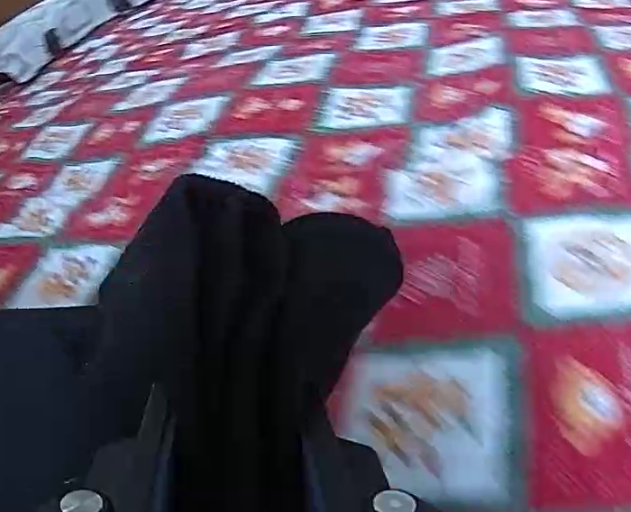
Q1. nearer the camera? the point at column 33, row 205 or the point at column 549, row 326
A1. The point at column 549, row 326

Q2. distance from camera to the point at column 414, row 235, in inches? A rough figure will do.
A2. Roughly 14 inches

Q3. how far away is the point at column 116, row 403 from the camera in this shot
I need it in inches. A rough figure will do.
A3. Roughly 4 inches

Q4. What is the depth value of the point at column 474, row 188, in inches? A rough figure will do.
A4. Roughly 15 inches

Q5. Please report how much more distance separates the camera from the point at column 22, row 211 than from the point at column 440, row 428. I need it in inches. A rough figure will do.
A5. Roughly 11 inches

Q6. Distance, the point at column 22, row 211 to the point at column 116, row 403, in inches? A rough figure will do.
A6. Roughly 19 inches

